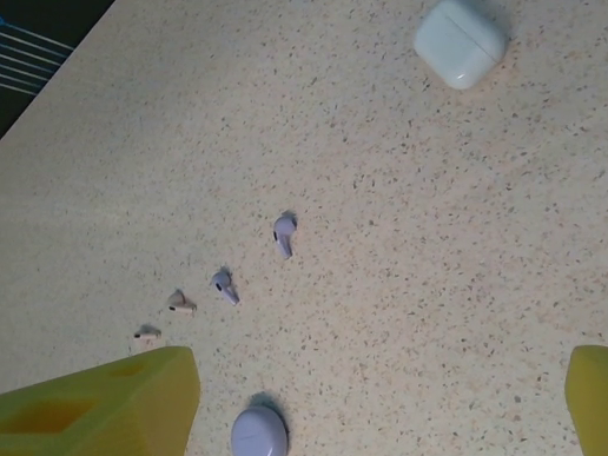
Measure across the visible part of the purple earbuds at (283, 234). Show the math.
True size ≈ 3.4 cm
Edge pixels: (280, 252), (288, 210)
Size in the image = √((288 - 280)² + (252 - 210)²) = 43 px
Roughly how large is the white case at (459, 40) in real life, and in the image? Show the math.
True size ≈ 4.2 cm
Edge pixels: (431, 68), (482, 18)
Size in the image = √((482 - 431)² + (68 - 18)²) = 71 px
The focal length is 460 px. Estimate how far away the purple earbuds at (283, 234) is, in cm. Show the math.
Depth = focal length × true size / size in the image = 460 × 3.4 / 43 = 36.4 cm
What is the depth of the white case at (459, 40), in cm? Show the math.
Depth = focal length × true size / size in the image = 460 × 4.2 / 71 = 27.2 cm
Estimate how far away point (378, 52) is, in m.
0.340
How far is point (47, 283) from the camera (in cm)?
57.8
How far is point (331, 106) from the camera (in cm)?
35.9
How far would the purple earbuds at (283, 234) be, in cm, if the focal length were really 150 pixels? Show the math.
Depth = focal length × true size / size in the image = 150 × 3.4 / 43 = 11.9 cm
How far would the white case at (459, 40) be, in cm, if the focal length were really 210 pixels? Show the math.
Depth = focal length × true size / size in the image = 210 × 4.2 / 71 = 12.4 cm
